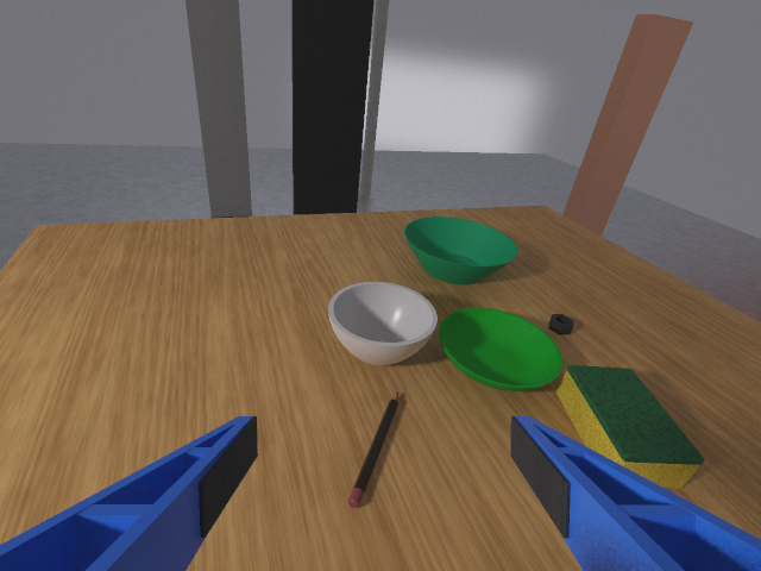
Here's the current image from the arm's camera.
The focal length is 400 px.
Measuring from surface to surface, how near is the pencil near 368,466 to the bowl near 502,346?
6.2 cm
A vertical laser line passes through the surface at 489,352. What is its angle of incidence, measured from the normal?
0 degrees
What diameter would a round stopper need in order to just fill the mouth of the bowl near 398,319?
10.1 cm
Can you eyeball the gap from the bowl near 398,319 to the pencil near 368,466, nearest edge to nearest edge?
2.8 cm
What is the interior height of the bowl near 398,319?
5.2 cm
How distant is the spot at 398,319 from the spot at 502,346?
12.3 cm
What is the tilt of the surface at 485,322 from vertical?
43 degrees
